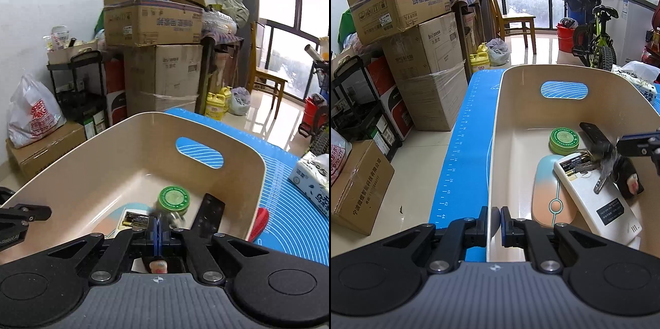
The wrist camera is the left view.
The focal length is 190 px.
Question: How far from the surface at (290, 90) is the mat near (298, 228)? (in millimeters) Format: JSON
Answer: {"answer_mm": 2944}

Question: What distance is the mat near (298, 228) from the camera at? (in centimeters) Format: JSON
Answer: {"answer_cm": 26.0}

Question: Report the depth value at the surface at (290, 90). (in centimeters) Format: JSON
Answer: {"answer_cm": 228.9}

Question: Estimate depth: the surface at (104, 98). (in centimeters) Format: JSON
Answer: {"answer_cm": 100.5}

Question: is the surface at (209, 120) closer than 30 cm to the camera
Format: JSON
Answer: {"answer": false}

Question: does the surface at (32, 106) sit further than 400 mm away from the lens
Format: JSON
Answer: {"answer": true}

